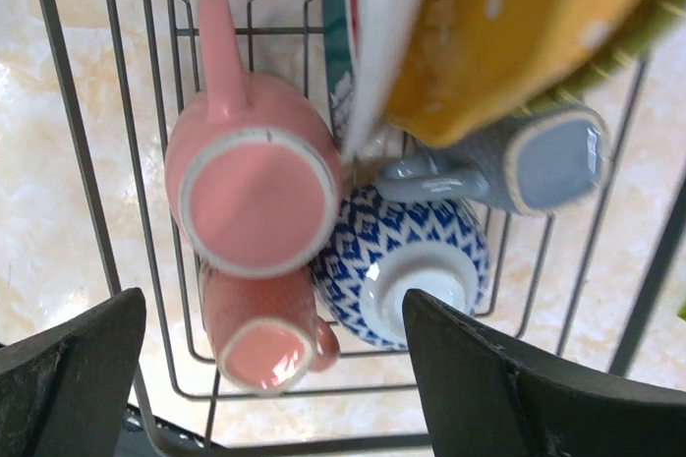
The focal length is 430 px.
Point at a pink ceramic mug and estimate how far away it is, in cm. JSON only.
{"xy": [253, 164], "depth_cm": 14.8}
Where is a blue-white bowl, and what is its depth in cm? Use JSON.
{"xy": [406, 246], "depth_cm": 23.3}
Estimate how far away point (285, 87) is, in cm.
17.6
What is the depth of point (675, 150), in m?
0.296
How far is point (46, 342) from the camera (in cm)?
9.2
